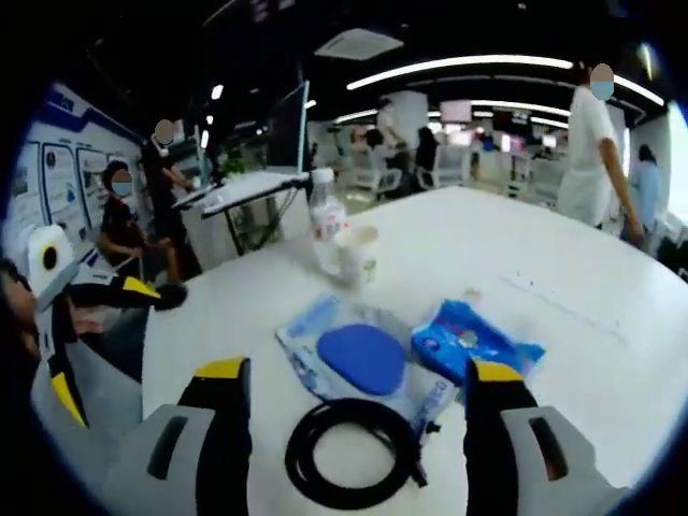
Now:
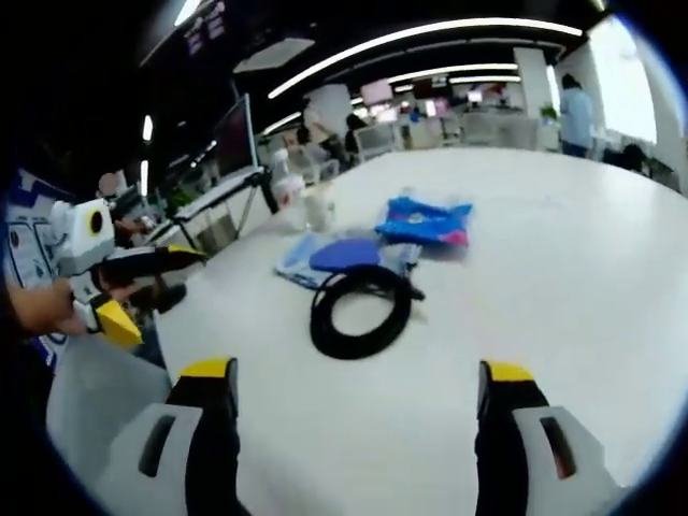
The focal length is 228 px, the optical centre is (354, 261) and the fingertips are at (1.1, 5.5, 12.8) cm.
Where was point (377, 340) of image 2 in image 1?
[360, 501]
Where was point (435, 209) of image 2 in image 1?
[497, 332]
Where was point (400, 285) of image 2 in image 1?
[408, 447]
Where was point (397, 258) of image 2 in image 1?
[422, 397]
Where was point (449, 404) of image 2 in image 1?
out of view
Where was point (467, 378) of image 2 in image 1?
out of view
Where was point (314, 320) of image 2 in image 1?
[289, 452]
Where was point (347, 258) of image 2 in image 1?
[362, 361]
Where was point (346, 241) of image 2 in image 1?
[371, 330]
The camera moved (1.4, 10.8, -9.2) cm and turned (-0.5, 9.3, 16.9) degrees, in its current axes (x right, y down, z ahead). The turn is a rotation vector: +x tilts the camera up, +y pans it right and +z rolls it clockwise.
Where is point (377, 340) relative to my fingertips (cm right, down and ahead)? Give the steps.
Match in image 1: (360, 501)
Lens distortion: too large to triangulate
Depth ≈ 19.5 cm
Right of the camera ≈ 2.1 cm
Down from the camera ≈ 7.0 cm
From the fingertips = (right, down, depth) - fingertips = (2.1, 7.0, 19.5) - (1.1, 5.5, 12.8) = (1.0, 1.5, 6.7) cm
Is that point where the fingertips would close? no
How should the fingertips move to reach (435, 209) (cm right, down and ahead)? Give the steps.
Match in image 1: (497, 332)
Lens distortion: too large to triangulate
Depth ≈ 30.7 cm
Right of the camera ≈ 11.7 cm
Down from the camera ≈ -7.6 cm
From the fingertips = (right, down, depth) - fingertips = (11.7, -7.6, 30.7) - (1.1, 5.5, 12.8) = (10.6, -13.1, 17.9) cm
Is that point where the fingertips would close? no
